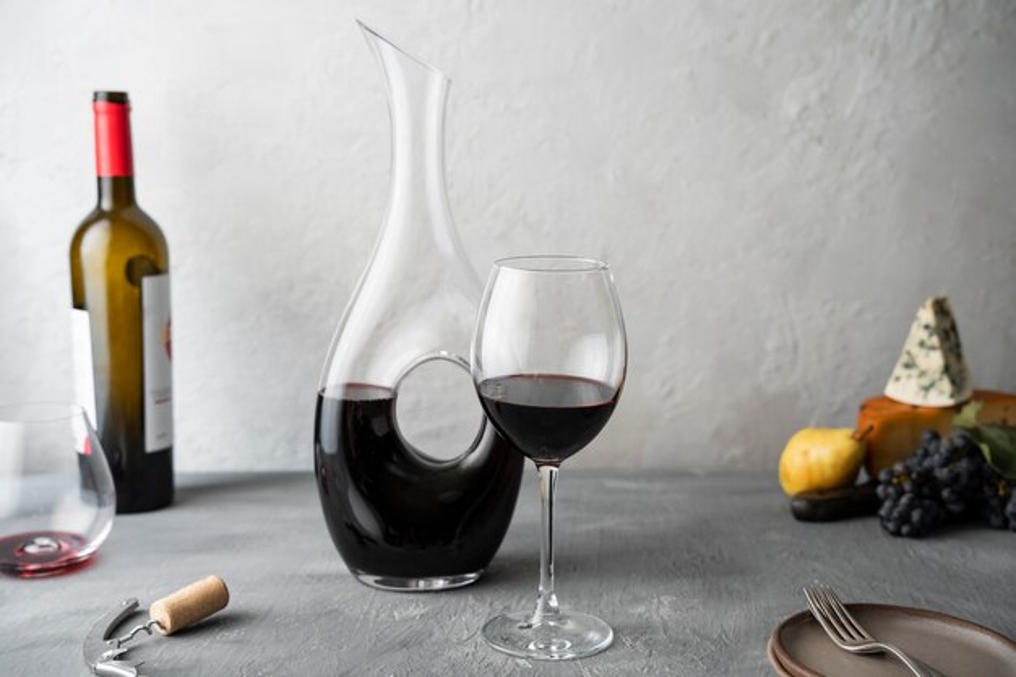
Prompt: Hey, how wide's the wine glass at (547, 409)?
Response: 0.07 metres

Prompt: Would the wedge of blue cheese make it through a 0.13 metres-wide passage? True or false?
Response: True

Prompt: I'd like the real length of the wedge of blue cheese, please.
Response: 0.08 metres

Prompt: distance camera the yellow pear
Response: 1.34 metres

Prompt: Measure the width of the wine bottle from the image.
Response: 0.07 metres

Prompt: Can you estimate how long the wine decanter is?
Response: 0.34 metres

